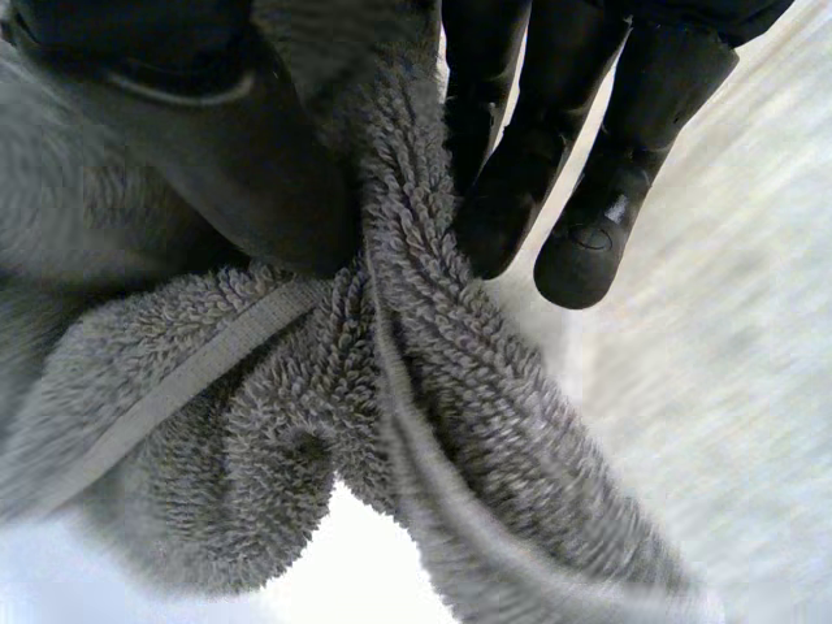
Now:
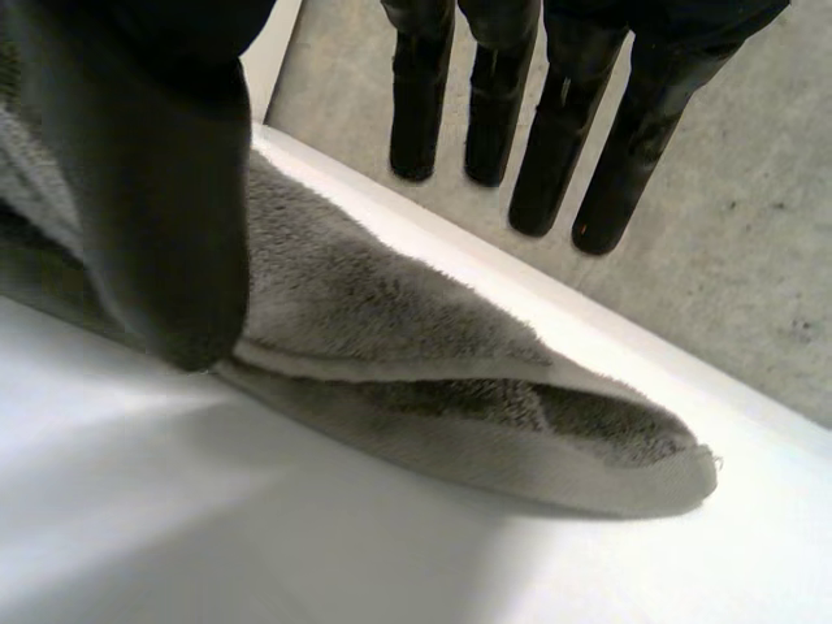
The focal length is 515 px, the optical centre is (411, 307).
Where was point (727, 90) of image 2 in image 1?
[540, 322]
